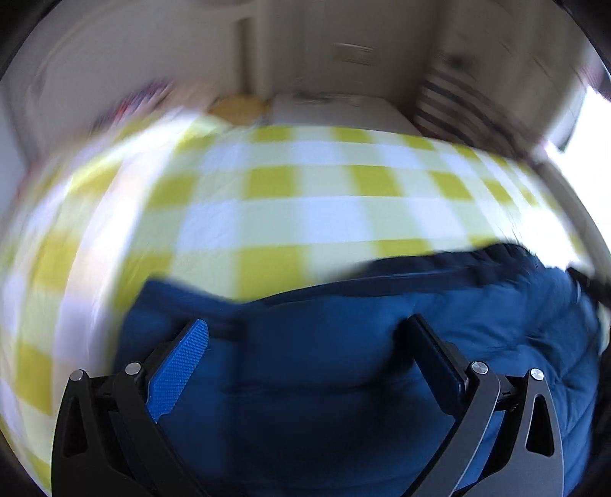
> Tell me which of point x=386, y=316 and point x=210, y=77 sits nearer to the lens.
point x=386, y=316
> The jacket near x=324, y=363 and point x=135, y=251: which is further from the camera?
point x=135, y=251
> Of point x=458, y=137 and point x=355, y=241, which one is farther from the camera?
point x=458, y=137
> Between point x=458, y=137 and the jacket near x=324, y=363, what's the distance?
88.9cm
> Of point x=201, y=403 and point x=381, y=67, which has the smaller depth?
point x=201, y=403
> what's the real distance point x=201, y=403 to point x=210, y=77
105.3cm
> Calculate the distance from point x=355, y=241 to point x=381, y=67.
99.7cm
